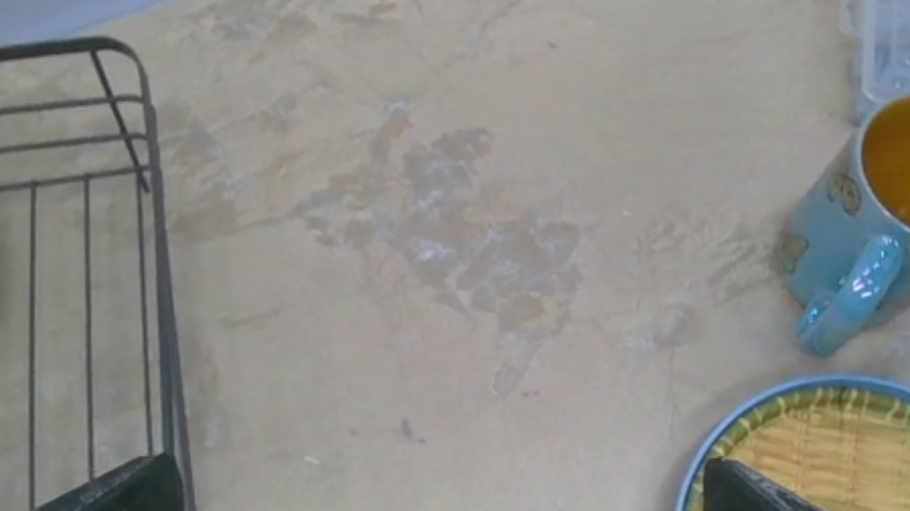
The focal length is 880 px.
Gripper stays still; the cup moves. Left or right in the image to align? left
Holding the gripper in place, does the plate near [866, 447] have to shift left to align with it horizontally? yes
